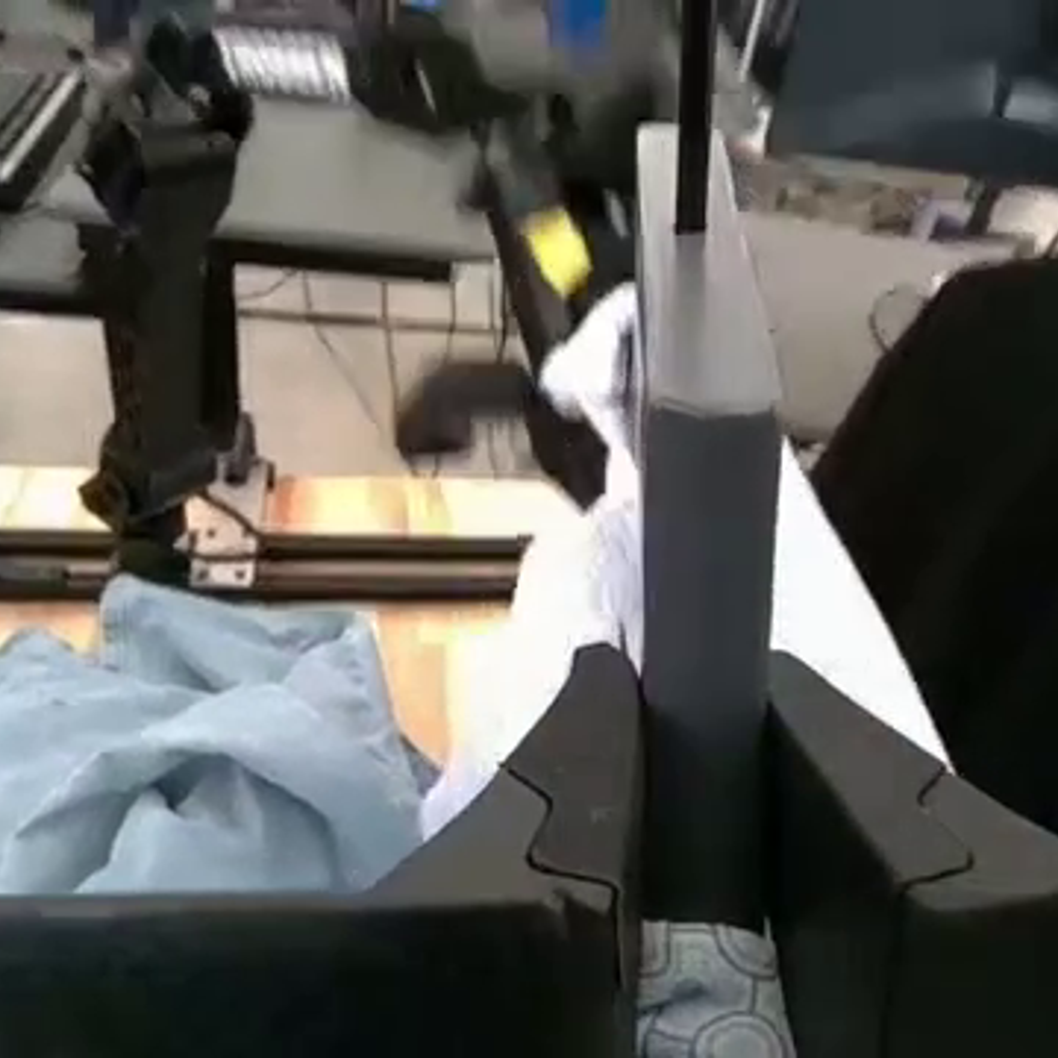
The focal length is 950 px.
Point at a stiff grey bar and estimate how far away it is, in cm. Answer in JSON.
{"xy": [706, 386], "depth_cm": 7.9}
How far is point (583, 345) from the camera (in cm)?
40.2
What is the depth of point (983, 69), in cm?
100.2
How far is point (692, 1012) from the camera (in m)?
0.089
